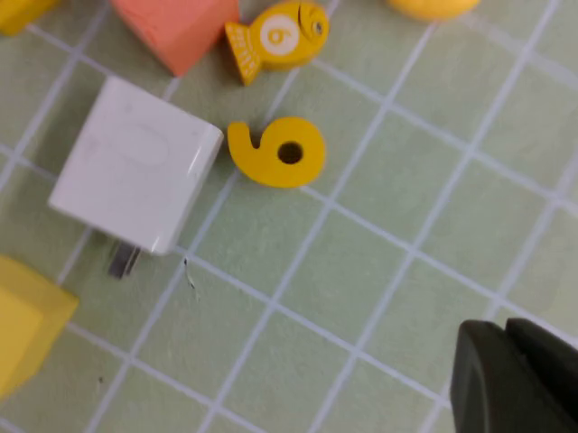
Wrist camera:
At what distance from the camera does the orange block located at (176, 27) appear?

approximately 19.9 cm

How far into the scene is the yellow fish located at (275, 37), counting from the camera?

approximately 21.8 cm

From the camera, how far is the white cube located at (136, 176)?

approximately 19.8 cm

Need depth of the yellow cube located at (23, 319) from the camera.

approximately 19.1 cm

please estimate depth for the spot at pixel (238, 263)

approximately 22.8 cm

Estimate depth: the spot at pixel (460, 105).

approximately 23.5 cm

